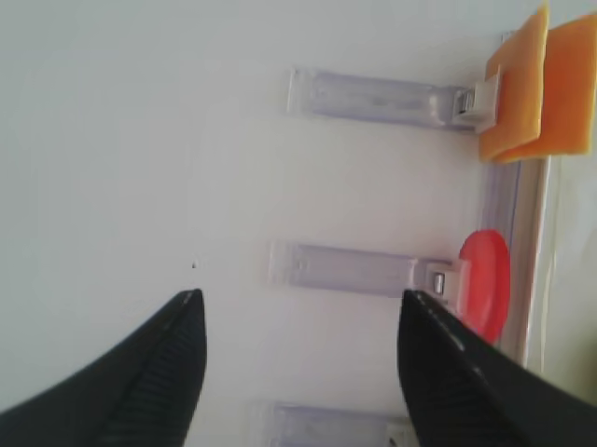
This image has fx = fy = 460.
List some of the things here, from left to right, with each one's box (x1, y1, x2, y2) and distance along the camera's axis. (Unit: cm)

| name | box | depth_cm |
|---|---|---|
| clear plastic strip | [264, 403, 418, 447] | 36.9 |
| clear plastic strip | [270, 242, 451, 297] | 37.2 |
| clear plastic strip | [288, 68, 475, 133] | 37.6 |
| red round disc | [459, 230, 510, 343] | 29.9 |
| orange square block | [479, 5, 548, 161] | 30.5 |

